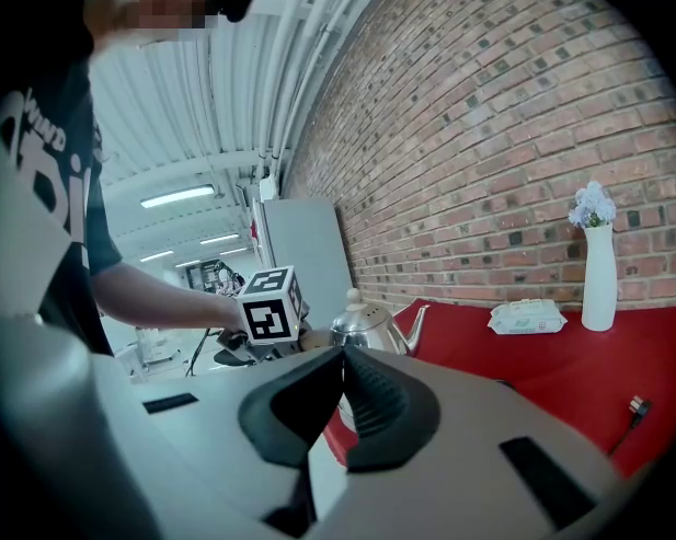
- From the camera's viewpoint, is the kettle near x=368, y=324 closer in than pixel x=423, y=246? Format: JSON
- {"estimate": true}
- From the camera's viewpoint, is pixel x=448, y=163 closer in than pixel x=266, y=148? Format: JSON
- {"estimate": true}
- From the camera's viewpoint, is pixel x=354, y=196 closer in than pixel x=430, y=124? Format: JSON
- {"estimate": false}
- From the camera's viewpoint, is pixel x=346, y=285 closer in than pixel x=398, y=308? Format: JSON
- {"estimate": false}
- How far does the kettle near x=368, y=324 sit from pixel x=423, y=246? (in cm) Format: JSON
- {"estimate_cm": 58.8}
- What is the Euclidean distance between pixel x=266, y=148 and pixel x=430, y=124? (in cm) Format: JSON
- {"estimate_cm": 194.6}
